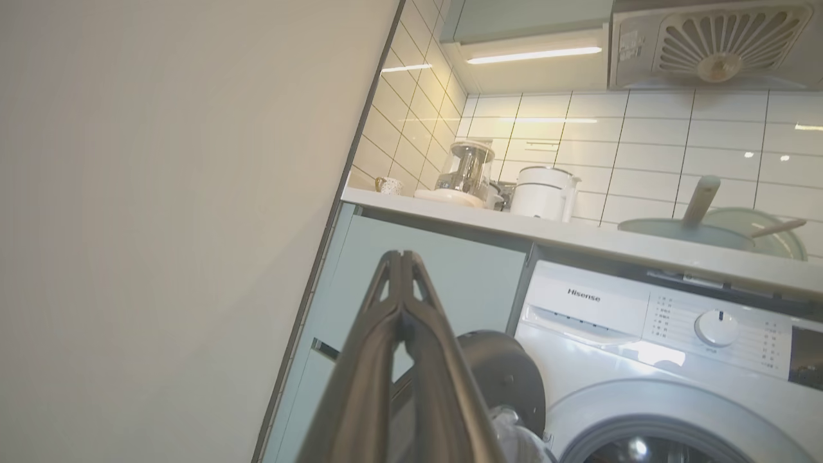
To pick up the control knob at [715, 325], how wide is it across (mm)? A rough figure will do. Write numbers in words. Sixty millimetres
